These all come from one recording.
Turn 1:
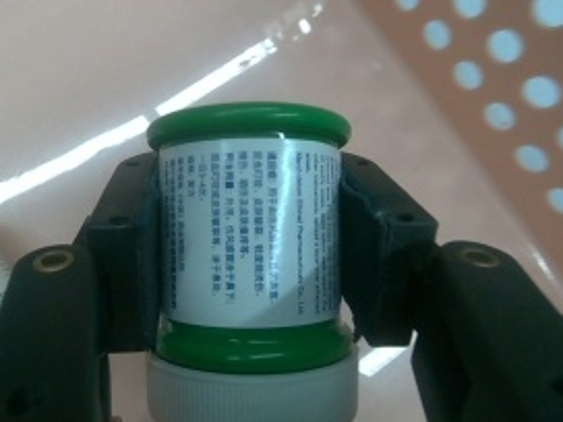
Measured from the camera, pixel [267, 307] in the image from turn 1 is 8.7 cm away.
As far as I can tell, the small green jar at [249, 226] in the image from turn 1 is 8.7 cm from the camera.
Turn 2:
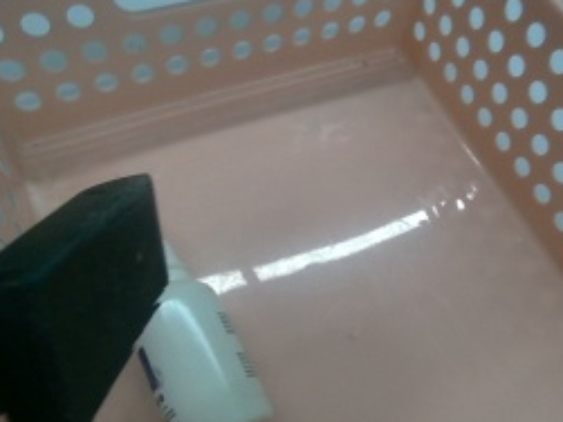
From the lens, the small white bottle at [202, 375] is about 14.6 cm away.
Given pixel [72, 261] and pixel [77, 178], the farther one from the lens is pixel [77, 178].
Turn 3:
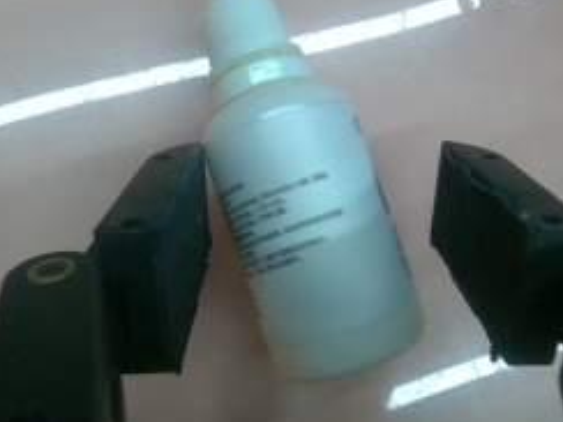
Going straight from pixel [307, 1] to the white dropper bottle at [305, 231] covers 6.6 cm.
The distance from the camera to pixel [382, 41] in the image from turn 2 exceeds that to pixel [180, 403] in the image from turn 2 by 10.8 cm.
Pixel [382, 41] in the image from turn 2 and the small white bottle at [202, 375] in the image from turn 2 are 18.9 cm apart.
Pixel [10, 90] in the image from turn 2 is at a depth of 19.7 cm.
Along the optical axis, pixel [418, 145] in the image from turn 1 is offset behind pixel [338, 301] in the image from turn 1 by 5.6 cm.
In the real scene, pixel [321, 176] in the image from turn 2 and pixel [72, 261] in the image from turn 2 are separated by 16.0 cm, point to point.
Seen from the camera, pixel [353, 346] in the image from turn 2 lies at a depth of 18.3 cm.
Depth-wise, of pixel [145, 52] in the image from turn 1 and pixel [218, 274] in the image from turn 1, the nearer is pixel [218, 274] in the image from turn 1.
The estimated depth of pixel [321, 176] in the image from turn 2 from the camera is 22.1 cm.
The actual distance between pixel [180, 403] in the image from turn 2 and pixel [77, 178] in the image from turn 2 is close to 11.1 cm.
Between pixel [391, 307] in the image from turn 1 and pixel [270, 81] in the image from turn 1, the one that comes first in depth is pixel [391, 307] in the image from turn 1.
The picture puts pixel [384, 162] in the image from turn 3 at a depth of 11.8 cm.
